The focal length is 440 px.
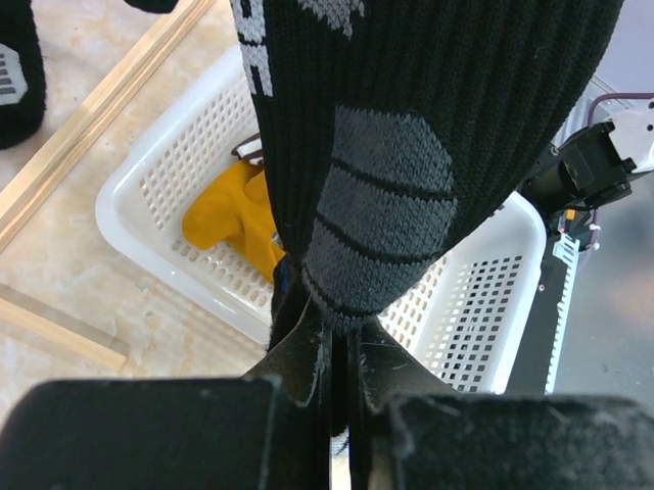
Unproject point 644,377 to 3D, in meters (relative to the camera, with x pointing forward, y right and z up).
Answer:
(0.563, 0.419, -0.175)

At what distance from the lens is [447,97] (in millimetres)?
72

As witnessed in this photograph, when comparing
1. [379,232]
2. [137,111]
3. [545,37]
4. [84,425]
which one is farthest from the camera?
[137,111]

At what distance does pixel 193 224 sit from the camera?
1.309 ft

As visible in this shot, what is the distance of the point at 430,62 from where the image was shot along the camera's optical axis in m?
0.07

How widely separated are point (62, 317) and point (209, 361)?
0.12 metres

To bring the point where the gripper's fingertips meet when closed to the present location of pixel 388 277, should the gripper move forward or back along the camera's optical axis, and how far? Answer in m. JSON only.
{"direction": "back", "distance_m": 0.056}

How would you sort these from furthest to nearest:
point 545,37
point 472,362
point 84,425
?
point 472,362 > point 545,37 > point 84,425

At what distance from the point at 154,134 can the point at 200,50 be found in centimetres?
20.8

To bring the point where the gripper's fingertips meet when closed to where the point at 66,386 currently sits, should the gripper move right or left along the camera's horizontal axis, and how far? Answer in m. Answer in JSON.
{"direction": "left", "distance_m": 0.025}

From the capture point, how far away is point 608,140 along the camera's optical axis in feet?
1.52

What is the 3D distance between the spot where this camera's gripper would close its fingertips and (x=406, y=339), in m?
0.34

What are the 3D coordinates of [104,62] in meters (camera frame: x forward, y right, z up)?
(0.451, -0.225, 0.185)

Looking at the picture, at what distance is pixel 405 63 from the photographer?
72mm

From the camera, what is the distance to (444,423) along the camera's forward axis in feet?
0.10

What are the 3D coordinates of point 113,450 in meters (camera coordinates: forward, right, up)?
(0.031, -0.015, -0.014)

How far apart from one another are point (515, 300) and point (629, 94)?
0.56 m

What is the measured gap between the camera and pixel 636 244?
0.64 metres

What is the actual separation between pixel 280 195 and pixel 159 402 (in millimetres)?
79

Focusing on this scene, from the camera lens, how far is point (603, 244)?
0.62 metres

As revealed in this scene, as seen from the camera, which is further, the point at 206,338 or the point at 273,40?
the point at 206,338

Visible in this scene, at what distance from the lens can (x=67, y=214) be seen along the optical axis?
395 millimetres

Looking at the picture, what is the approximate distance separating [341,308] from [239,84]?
1.141 feet

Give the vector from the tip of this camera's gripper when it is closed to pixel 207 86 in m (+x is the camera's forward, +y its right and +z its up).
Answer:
(0.214, -0.102, 0.149)

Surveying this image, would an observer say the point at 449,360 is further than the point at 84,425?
Yes

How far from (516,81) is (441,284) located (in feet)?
1.48
